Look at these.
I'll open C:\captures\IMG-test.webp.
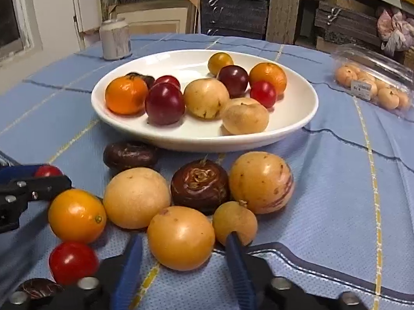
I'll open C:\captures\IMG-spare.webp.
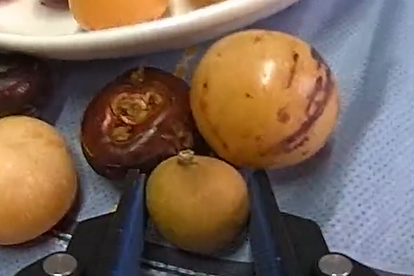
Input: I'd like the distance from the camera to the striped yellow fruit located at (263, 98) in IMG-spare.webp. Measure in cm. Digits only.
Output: 11.2
